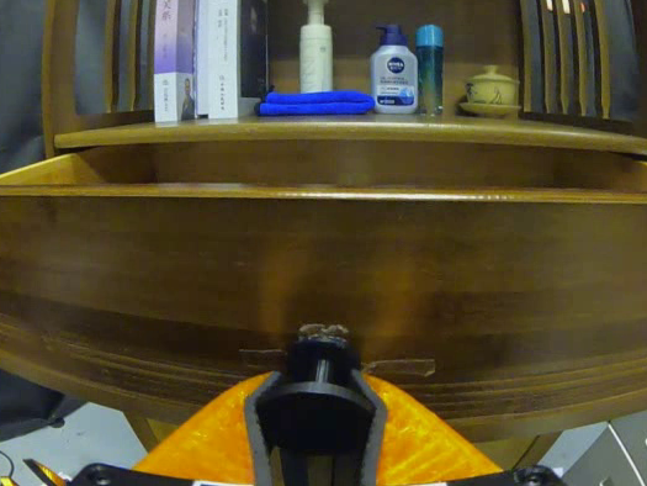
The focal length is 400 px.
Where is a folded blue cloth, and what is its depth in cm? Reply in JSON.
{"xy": [317, 104], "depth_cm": 45.2}
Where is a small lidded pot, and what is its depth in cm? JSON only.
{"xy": [489, 89], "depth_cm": 48.0}
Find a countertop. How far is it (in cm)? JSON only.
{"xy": [577, 133], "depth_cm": 26.8}
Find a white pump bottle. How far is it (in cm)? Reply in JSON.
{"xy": [317, 45], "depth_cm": 48.2}
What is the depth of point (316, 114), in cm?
45.3
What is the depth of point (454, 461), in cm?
7.9
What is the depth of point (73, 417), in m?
0.802
